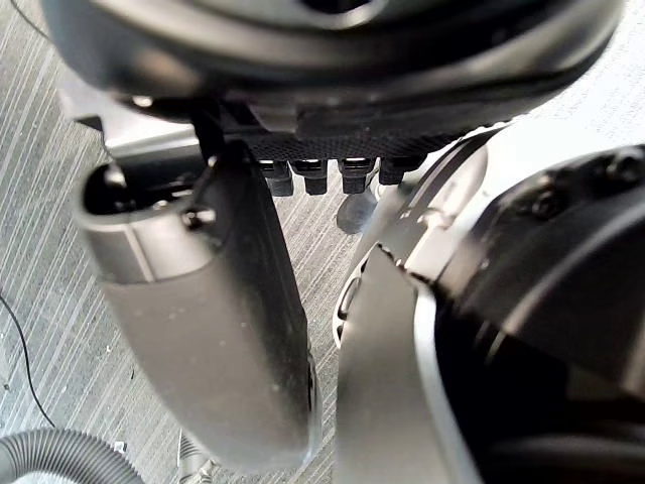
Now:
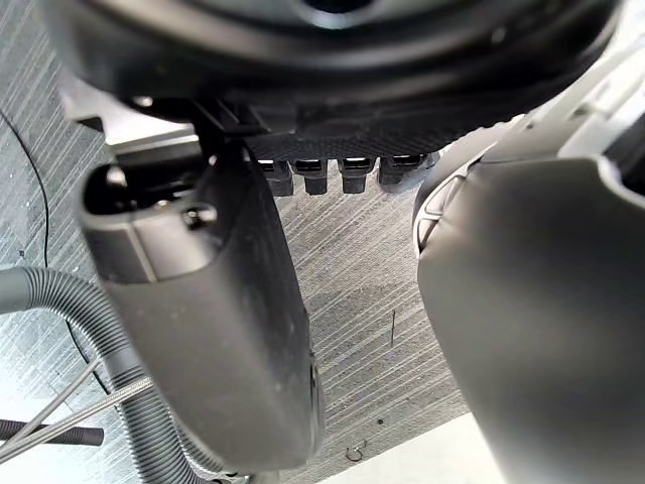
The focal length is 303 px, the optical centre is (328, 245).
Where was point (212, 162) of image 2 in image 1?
on the gripper
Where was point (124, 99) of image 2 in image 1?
on the gripper
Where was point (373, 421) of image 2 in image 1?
hidden
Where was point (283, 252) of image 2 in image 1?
on the gripper
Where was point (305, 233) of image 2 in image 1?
hidden
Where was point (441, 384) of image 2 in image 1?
hidden
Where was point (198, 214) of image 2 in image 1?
on the gripper
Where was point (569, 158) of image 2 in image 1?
[467, 226]
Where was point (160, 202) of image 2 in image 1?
on the gripper
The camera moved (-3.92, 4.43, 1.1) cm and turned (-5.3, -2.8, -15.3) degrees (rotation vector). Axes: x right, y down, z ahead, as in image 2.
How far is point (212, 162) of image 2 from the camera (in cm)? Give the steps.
Match in image 1: it moves with the camera, so can't triangulate
Depth ≈ 5.2 cm
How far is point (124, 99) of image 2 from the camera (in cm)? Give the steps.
Match in image 1: it moves with the camera, so can't triangulate
Depth ≈ 4.8 cm
